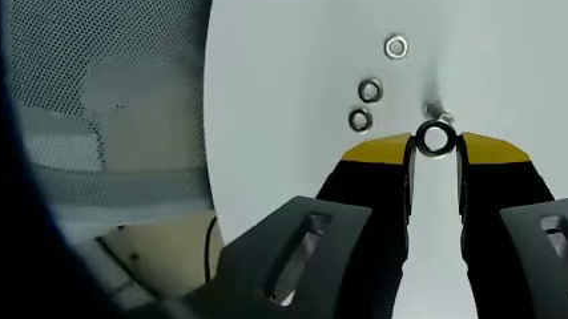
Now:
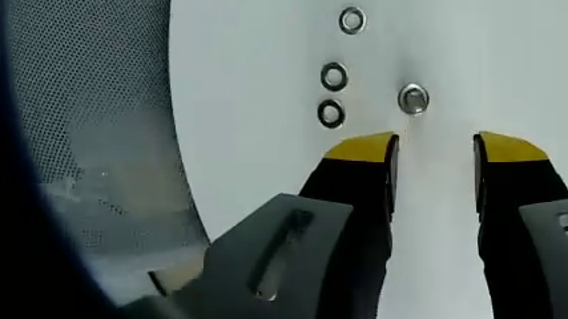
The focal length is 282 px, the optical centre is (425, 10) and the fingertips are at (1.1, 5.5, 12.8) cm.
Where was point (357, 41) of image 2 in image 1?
[396, 65]
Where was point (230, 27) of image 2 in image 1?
[275, 24]
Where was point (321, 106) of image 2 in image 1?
[352, 114]
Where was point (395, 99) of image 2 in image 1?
[422, 118]
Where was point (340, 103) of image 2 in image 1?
[369, 113]
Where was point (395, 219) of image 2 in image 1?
[412, 223]
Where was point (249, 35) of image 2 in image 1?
[294, 36]
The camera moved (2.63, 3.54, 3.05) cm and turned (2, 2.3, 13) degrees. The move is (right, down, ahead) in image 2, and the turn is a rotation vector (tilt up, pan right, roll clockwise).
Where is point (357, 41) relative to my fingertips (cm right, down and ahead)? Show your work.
Match in image 1: (396, 65)
Lens distortion: small
Without the rotation = (396, 65) rotated by (-2, -2.3, -13) degrees = (399, 82)
Parallax in x = 399 − 357 = 42 px
Pixels from centre = 399 − 425 = -26 px
Depth = (focal length × move right − pixels from centre × move ahead) ÷ parallax = (282 × 2.63 − (-26) × 3.05) ÷ 42 = (741.66 − (-79.3)) ÷ 42 = 820.96 ÷ 42 = 19.5 cm
Right of the camera = (x − centre x) × depth ÷ focal length = (357 − 425) × 19.5 ÷ 282 = -4.7 cm
Down from the camera = (y − centre y) × depth ÷ focal length = (41 − 10) × 19.5 ÷ 282 = 2.1 cm
Offset = (right, down, depth) − fingertips = (-4.7, 2.1, 19.5) − (1.1, 5.5, 12.8) = (-5.8, -3.4, 6.7) cm
Between the fingers? no
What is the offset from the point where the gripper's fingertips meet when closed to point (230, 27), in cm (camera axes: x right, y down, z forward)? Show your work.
Match in image 1: (275, 24)
Lens distortion: too large to triangulate
Estimated depth ≈ 18.3 cm
Right of the camera ≈ -15.3 cm
Down from the camera ≈ 1.3 cm
Offset = (right, down, depth) − fingertips = (-15.3, 1.3, 18.3) − (1.1, 5.5, 12.8) = (-16.4, -4.2, 5.5) cm
Between the fingers? no
